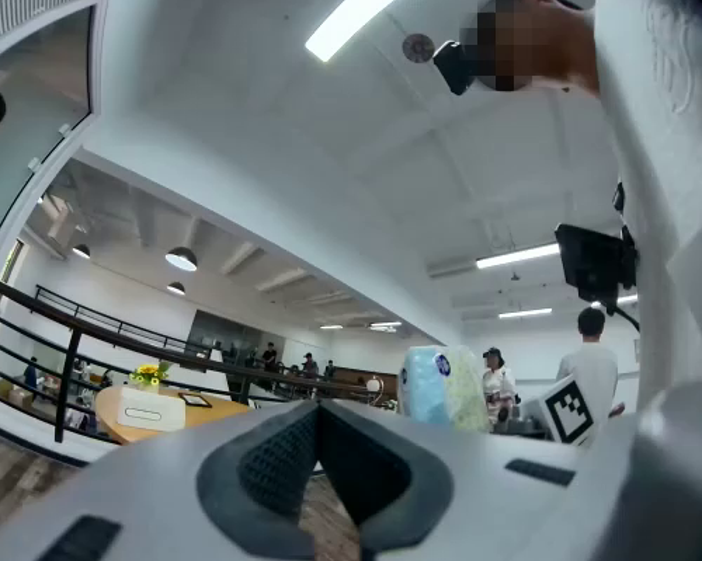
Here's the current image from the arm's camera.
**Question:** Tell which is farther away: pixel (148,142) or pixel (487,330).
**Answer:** My answer is pixel (487,330).

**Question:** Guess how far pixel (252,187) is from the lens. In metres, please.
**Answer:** Close to 1.76m.

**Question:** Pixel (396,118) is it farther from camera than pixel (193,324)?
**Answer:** no

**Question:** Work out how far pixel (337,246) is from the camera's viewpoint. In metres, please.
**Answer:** I'd say 2.45m.

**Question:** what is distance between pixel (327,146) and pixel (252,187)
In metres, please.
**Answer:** Straight line: 1.26m.

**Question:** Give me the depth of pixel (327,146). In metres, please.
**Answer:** That's 2.47m.

